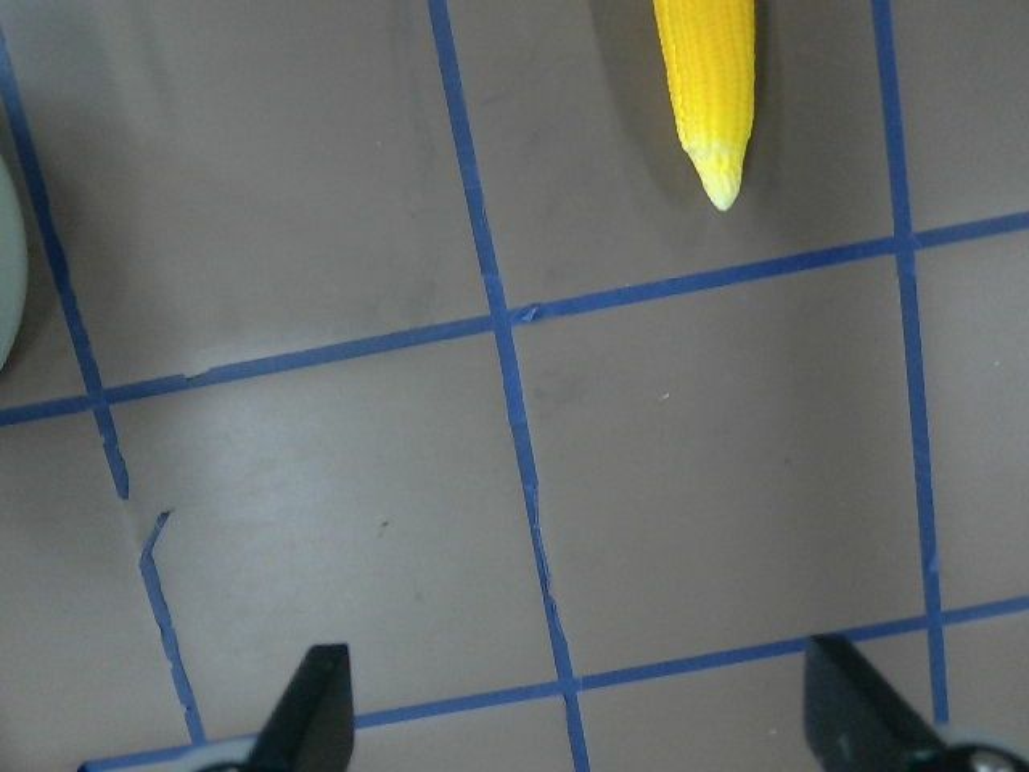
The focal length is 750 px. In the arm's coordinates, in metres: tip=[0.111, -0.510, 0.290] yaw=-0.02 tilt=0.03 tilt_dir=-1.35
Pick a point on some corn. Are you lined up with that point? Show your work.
Corn: at (705, 32)
Going straight down, the gripper lands at: (538, 420)
Gap right in the image ≈ 0.083 m
Gap up in the image ≈ 0.200 m
Image right, in the arm's axes = (cos(yaw), sin(yaw)) = (cos(-0.02), sin(-0.02)) = (1.000, -0.020)
Image up, in the arm's axes = (-sin(yaw), cos(yaw)) = (0.020, 1.000)
Move = gap right × image right + gap up × image up = 0.083 × (1.000, -0.020) + 0.200 × (0.020, 1.000) = (0.087, 0.198) m
Goal = tip + move = (0.111, -0.510) + (0.087, 0.198) = (0.198, -0.312) m
Length of the move = √(0.087² + 0.198²) = 0.216 m
Lined up (within 0.02 m)? 0.216 ≥ 0.02, so no
